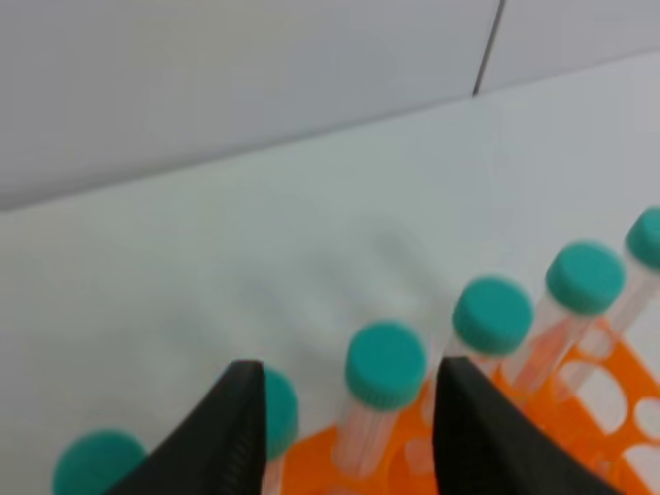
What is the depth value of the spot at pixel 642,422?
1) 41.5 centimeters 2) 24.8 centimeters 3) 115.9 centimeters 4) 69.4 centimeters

2)

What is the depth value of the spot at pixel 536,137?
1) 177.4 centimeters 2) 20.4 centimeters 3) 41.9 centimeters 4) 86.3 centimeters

3)

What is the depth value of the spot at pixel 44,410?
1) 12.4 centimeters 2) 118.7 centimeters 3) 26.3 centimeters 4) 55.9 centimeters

3)

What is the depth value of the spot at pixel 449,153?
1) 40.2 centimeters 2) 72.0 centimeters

1)

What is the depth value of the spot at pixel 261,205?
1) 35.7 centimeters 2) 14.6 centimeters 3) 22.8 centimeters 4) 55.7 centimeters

1)

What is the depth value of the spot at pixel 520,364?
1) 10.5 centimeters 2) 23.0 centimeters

2)

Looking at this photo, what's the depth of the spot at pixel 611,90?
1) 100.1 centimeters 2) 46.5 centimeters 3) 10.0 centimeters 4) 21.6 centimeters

2)

